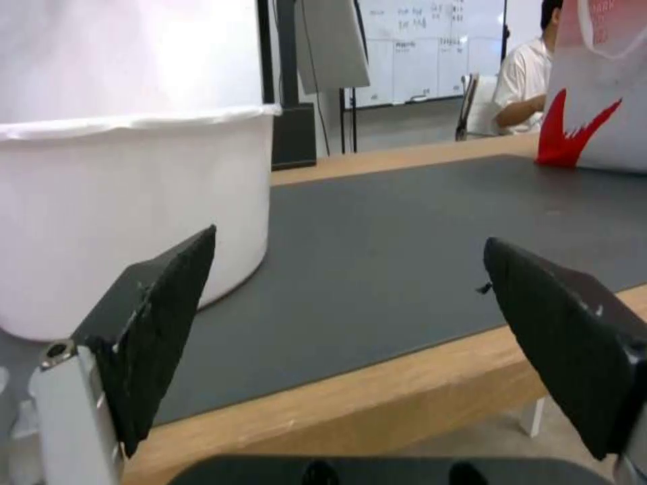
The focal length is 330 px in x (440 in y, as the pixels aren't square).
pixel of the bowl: x=129, y=201
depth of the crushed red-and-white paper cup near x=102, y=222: Not found.
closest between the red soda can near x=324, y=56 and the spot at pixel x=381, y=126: Not in this picture.
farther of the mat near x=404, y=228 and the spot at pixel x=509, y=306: The mat near x=404, y=228.
